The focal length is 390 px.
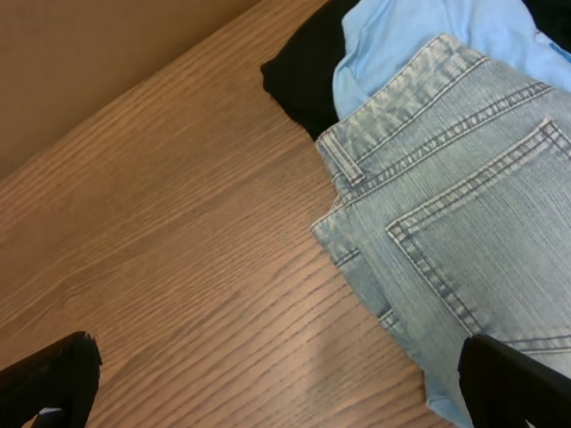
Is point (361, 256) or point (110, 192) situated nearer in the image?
point (361, 256)

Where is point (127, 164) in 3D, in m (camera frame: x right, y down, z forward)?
(-0.162, -0.051, 0.392)

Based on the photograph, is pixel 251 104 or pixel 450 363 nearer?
pixel 450 363

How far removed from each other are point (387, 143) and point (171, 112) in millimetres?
228

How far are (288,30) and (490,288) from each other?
0.303 m

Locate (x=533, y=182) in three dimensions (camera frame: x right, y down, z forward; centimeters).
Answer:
(16.2, -2.1, 25.3)

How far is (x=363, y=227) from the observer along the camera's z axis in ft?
0.946

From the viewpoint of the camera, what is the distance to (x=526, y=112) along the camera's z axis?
26.2 cm

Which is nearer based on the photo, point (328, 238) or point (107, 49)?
point (328, 238)

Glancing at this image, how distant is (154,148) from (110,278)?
13.6cm

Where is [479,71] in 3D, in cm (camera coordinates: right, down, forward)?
(13.8, -10.1, 27.4)

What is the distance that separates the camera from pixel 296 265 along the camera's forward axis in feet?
1.083

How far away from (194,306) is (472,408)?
281 millimetres

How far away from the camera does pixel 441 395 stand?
0.276 meters

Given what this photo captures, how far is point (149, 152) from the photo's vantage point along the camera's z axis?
15.35 inches

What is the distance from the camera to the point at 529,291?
251 millimetres

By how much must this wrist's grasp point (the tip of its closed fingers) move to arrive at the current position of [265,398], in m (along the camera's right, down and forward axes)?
(-0.014, 0.114, 0.214)

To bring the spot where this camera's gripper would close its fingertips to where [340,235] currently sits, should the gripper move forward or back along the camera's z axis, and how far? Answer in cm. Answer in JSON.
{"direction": "forward", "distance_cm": 20.7}

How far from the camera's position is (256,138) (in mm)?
369

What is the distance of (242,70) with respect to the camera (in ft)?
1.283

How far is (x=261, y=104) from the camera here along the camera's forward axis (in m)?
0.377

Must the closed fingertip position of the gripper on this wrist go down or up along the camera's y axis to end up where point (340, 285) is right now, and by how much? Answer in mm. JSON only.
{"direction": "down", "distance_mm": 25}

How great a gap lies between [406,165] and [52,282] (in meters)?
0.347

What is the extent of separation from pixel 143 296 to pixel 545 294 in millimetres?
316

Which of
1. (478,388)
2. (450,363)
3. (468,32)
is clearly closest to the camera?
(478,388)

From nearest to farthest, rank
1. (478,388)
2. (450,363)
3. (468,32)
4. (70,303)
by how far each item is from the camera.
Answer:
(478,388)
(450,363)
(468,32)
(70,303)

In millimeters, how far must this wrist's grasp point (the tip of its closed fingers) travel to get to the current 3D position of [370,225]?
204
